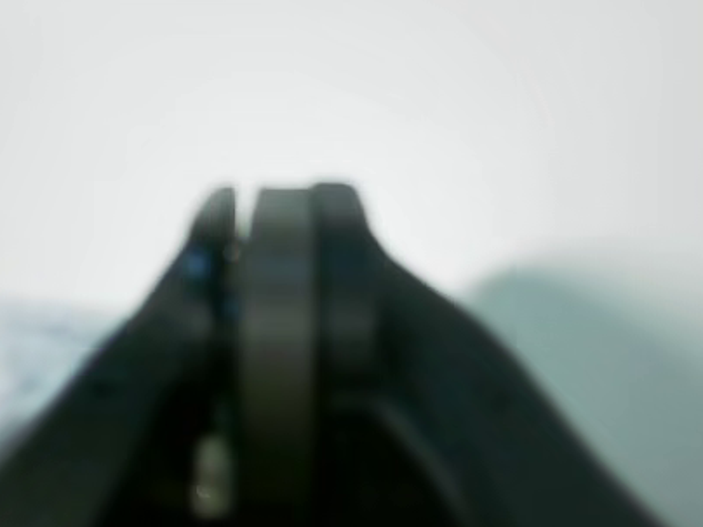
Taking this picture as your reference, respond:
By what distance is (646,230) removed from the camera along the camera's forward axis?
13.9cm

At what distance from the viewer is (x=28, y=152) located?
7.14 inches

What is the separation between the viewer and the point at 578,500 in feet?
0.231

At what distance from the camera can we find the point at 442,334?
0.296 ft

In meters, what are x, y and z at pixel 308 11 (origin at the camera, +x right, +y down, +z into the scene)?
(-0.008, -0.042, 0.163)

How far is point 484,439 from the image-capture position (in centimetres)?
7.6

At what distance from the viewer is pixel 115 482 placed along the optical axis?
2.82 inches

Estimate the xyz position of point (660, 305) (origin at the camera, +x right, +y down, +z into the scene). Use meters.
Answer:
(0.043, 0.006, 0.137)

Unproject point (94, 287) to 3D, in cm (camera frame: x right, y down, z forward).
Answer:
(-4.7, 0.5, 17.2)

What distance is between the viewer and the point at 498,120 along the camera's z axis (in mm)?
148

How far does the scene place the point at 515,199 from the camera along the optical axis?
0.146 metres

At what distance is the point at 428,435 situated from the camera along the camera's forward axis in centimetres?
7.8

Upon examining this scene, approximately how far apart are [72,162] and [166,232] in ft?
0.083
